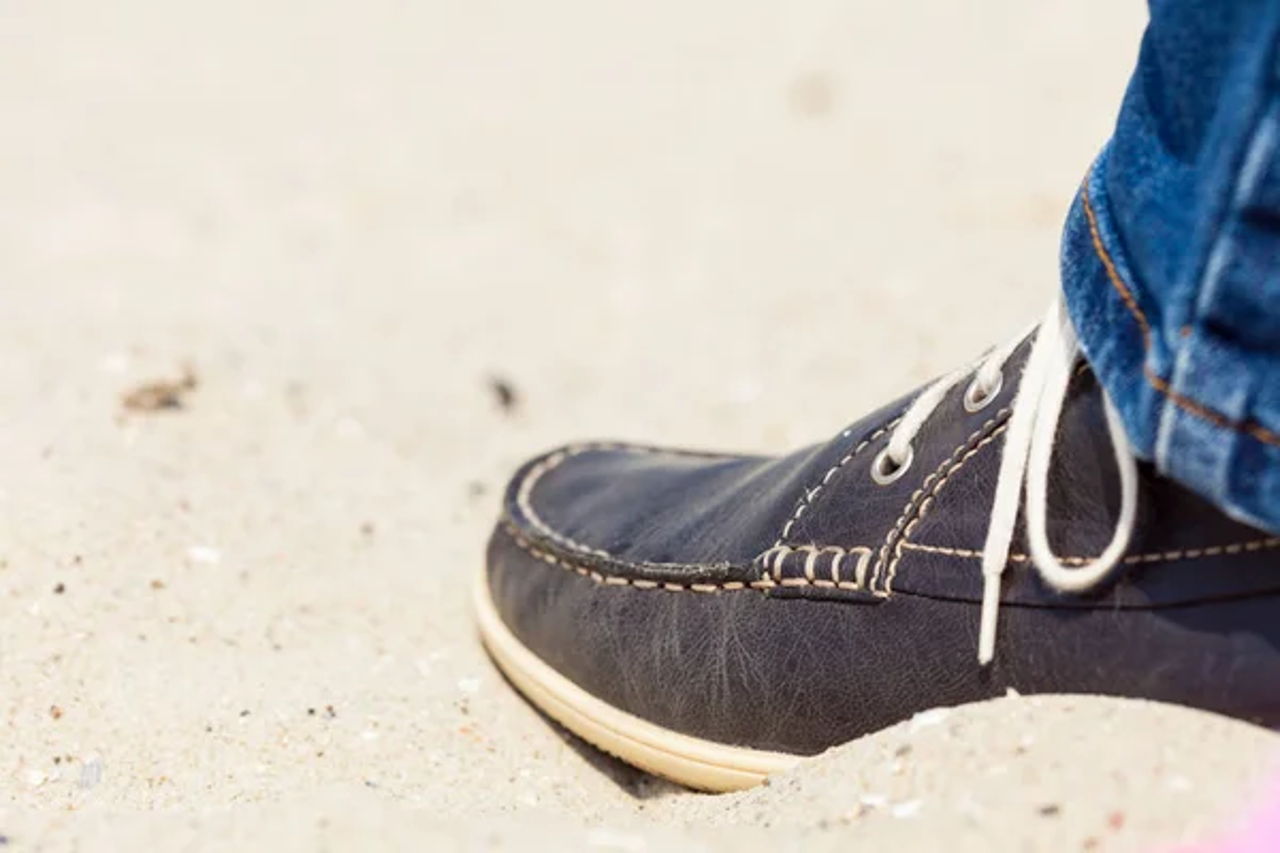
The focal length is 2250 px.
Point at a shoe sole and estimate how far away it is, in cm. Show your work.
Position in the image: (621, 723)
Edges: (481, 638), (758, 783)
Span in pixels = √((758 − 481)² + (783 − 638)²) = 313 px
True span ≈ 7.6 cm
Depth = focal length × true span ÷ span in pixels = 2250 × 7.6 ÷ 313 = 54.6 cm
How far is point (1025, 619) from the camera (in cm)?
47.2
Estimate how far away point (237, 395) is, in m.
0.79
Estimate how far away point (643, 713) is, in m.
0.55
